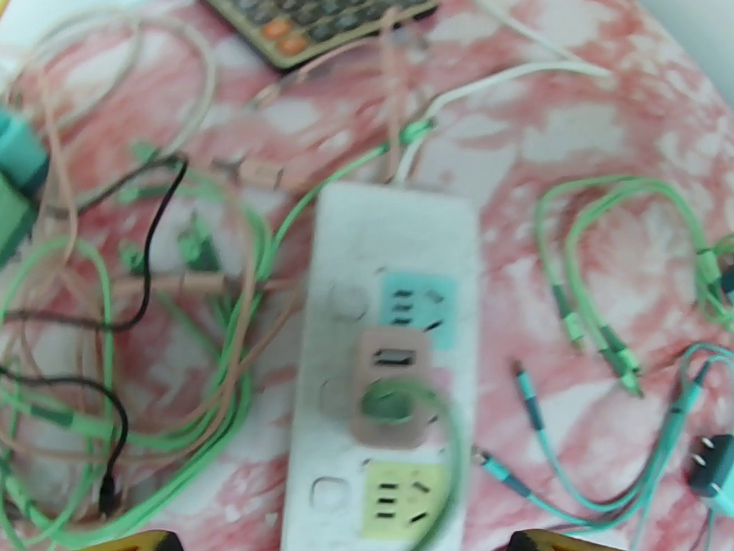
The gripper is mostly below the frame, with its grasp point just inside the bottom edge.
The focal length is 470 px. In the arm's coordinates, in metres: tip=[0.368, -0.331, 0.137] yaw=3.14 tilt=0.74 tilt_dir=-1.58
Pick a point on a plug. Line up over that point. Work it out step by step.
Plug: pixel (397, 370)
Where the gripper would land: (315, 499)
Error right in the image ≈ 0.027 m
Error up in the image ≈ 0.046 m
Image right, in the arm's axes = (cos(yaw), sin(yaw)) = (cos(3.14), sin(3.14)) = (-1.000, 0.002)
Image up, in the arm's axes = (-sin(yaw), cos(yaw)) = (-0.002, -1.000)
Move = error right × image right + error up × image up = 0.027 × (-1.000, 0.002) + 0.046 × (-0.002, -1.000) = (-0.027, -0.046) m
Goal = tip + move = (0.368, -0.331) + (-0.027, -0.046) = (0.341, -0.377) m
Distance to move = √((-0.027)² + (-0.046)²) = 0.053 m
Lined up to begin with (within 0.02 m)? 0.053 ≥ 0.02, so no
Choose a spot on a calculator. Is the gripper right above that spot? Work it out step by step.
Calculator: pixel (320, 13)
Where the gripper would land: (315, 499)
Error right in the image ≈ 0.001 m
Error up in the image ≈ 0.293 m
Image right, in the arm's axes = (cos(yaw), sin(yaw)) = (cos(3.14), sin(3.14)) = (-1.000, 0.002)
Image up, in the arm's axes = (-sin(yaw), cos(yaw)) = (-0.002, -1.000)
Move = error right × image right + error up × image up = 0.001 × (-1.000, 0.002) + 0.293 × (-0.002, -1.000) = (-0.002, -0.293) m
Goal = tip + move = (0.368, -0.331) + (-0.002, -0.293) = (0.366, -0.624) m
Distance to move = √((-0.002)² + (-0.293)²) = 0.293 m
Lined up (within 0.02 m)? 0.293 ≥ 0.02, so no
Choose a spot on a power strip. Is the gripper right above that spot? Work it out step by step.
Power strip: pixel (389, 235)
Where the gripper would land: (315, 499)
Error right in the image ≈ 0.034 m
Error up in the image ≈ 0.116 m
Image right, in the arm's axes = (cos(yaw), sin(yaw)) = (cos(3.14), sin(3.14)) = (-1.000, 0.002)
Image up, in the arm's axes = (-sin(yaw), cos(yaw)) = (-0.002, -1.000)
Move = error right × image right + error up × image up = 0.034 × (-1.000, 0.002) + 0.116 × (-0.002, -1.000) = (-0.034, -0.116) m
Goal = tip + move = (0.368, -0.331) + (-0.034, -0.116) = (0.334, -0.447) m
Distance to move = √((-0.034)² + (-0.116)²) = 0.121 m
Lined up (within 0.02 m)? 0.121 ≥ 0.02, so no
